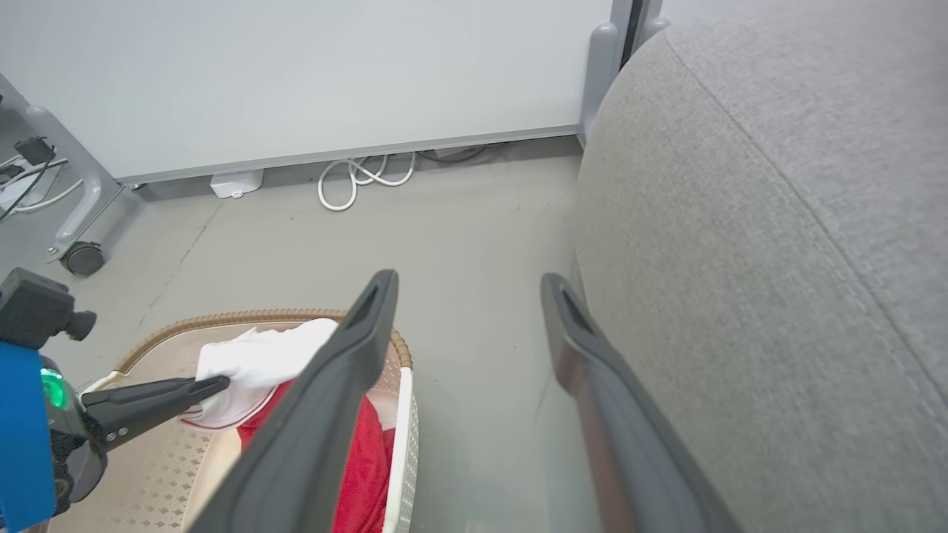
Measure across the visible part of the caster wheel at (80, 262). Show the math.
Real span ≈ 6.8 cm
Edge pixels: (71, 272), (98, 244)
Span in the image = sqrt((98 - 71)^2 + (272 - 244)^2) = 39 px
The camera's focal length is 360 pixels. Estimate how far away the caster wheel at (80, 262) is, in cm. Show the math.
Depth = focal length * real span / span in the image = 360 * 6.8 / 39 = 62.8 cm
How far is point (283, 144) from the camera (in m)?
0.680
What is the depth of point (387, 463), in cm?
36.6
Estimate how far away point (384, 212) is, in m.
0.695
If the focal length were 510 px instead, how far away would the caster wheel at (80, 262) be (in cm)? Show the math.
Depth = focal length * real span / span in the image = 510 * 6.8 / 39 = 88.9 cm
